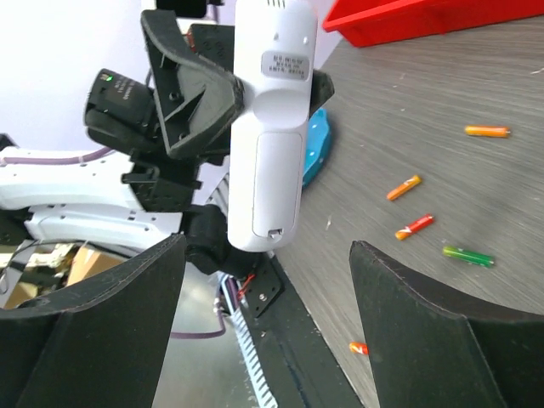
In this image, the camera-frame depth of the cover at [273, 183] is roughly 18.3 centimeters.
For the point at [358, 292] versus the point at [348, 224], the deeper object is the point at [348, 224].
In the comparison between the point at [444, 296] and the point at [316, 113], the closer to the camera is the point at [444, 296].
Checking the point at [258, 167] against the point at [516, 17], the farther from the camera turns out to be the point at [516, 17].
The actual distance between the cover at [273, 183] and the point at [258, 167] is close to 1.3 centimeters.
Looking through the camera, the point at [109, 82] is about 28.5 centimeters away.
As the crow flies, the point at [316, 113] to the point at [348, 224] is 23.9 centimeters.
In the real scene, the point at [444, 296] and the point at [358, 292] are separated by 5.4 centimeters, point to point.
